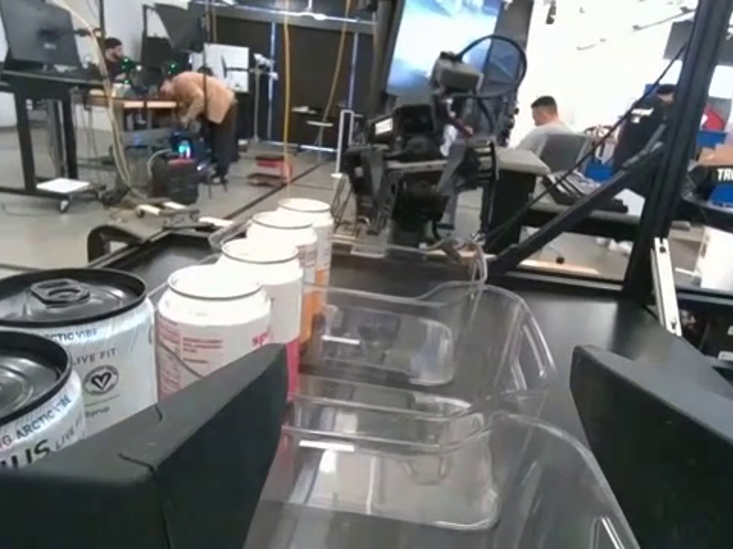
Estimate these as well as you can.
Is pixel (x=429, y=377) out past 200 millimeters from the camera? Write 1 for yes and 0 for no. Answer: 1
Which is closer to where the photo was taken from, pixel (x=434, y=388) or pixel (x=579, y=391)? Answer in a sentence. Answer: Pixel (x=579, y=391) is in front.
Range to pixel (x=594, y=479)? No need to be exact. Answer in a sentence. Answer: The depth is 202 millimeters.
At what distance from the camera does pixel (x=692, y=51) appear? No need to be exact. Answer in a sentence. Answer: It's about 677 millimeters away.
Compute the depth of pixel (x=486, y=177) in camera coordinates. No need to be exact. Answer in a sentence. Answer: I'd estimate 585 millimeters.
What is the depth value of pixel (x=93, y=287)? No need to be exact. Answer in a sentence. Answer: It's roughly 208 millimeters from the lens.
